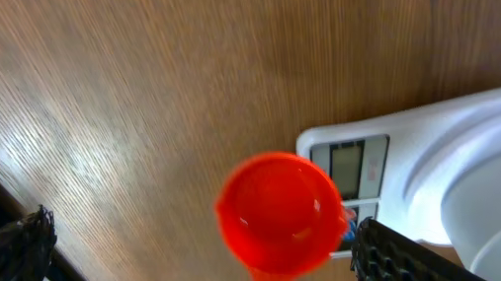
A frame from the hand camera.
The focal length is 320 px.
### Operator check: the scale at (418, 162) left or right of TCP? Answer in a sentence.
The scale at (418, 162) lies to the gripper's right.

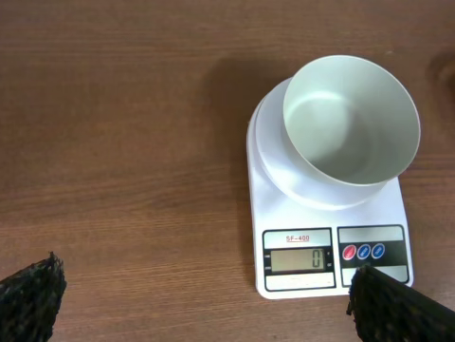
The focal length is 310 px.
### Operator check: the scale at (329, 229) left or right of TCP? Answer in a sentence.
The scale at (329, 229) lies to the gripper's right.

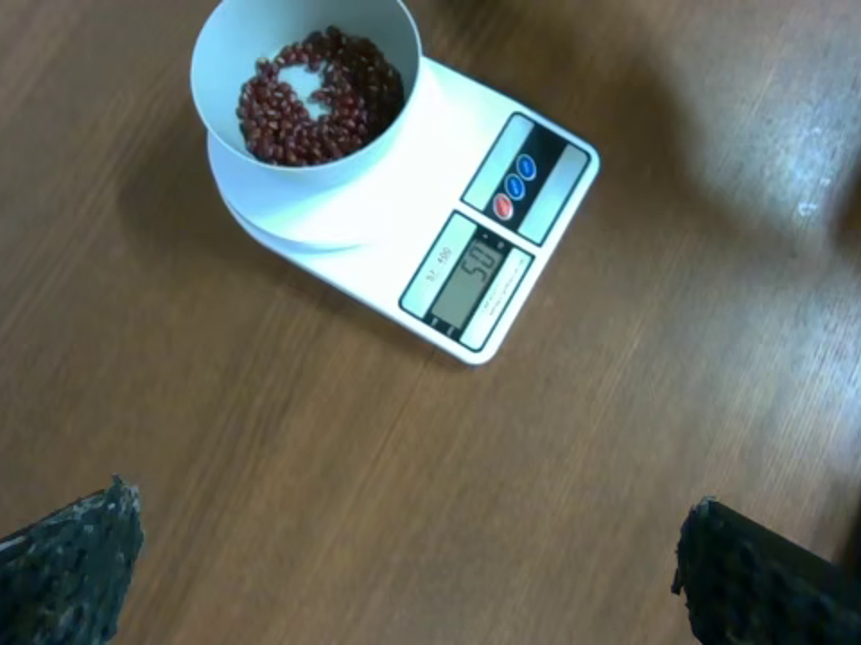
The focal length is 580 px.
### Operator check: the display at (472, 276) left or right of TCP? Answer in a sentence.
The display at (472, 276) lies to the gripper's right.

